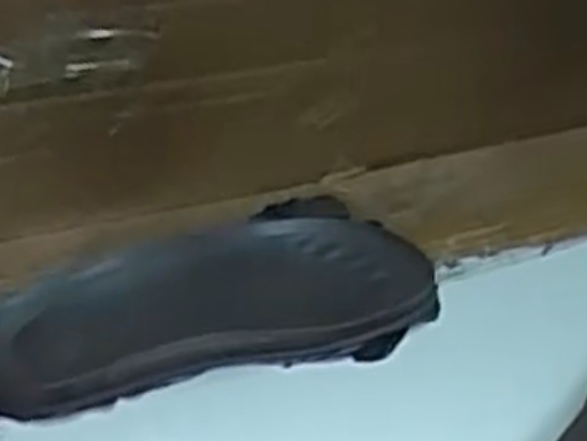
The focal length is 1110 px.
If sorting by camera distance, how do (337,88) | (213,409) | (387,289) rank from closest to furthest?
(213,409) → (387,289) → (337,88)

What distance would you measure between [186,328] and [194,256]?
0.056 meters

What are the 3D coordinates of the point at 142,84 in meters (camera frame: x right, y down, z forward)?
(-0.084, -0.076, 0.622)

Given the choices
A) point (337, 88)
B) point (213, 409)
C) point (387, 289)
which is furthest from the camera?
point (337, 88)

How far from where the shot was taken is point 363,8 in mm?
660

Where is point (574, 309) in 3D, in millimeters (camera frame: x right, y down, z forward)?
(161, 51, 636)

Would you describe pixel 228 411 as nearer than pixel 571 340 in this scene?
Yes

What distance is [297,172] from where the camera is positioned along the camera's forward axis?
68.3cm

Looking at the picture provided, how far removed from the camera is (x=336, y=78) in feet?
2.252

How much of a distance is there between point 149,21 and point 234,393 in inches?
7.98

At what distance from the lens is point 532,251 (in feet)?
2.177

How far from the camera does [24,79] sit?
60.0 cm

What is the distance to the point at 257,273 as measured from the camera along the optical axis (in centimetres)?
60.2

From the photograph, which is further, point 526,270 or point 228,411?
point 526,270

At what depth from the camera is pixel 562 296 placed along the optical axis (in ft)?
2.103

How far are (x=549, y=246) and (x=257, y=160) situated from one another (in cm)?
18.3

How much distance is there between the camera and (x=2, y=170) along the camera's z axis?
613 millimetres

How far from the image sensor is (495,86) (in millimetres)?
733

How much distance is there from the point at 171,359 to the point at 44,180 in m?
0.144

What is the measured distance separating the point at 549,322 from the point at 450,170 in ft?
0.413

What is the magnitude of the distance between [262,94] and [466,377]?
20.5 cm

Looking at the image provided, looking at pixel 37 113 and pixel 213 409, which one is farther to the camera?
pixel 37 113

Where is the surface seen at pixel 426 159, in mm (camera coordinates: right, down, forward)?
(84, -39, 706)
